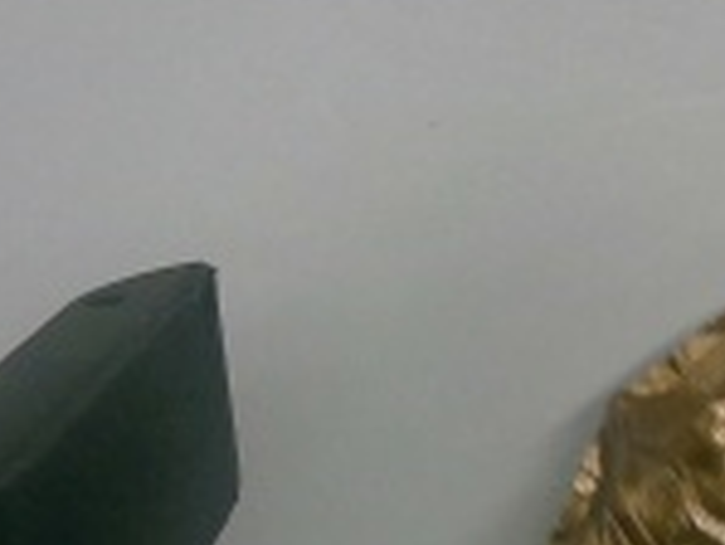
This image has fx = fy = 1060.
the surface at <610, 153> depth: 17.3 cm
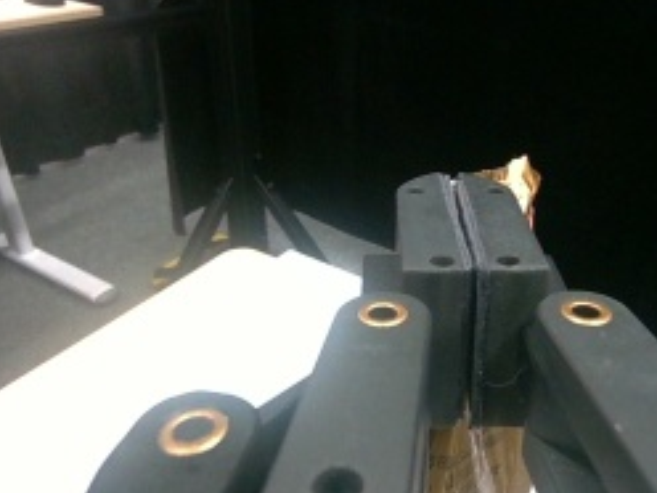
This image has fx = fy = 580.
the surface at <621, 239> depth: 108.7 cm
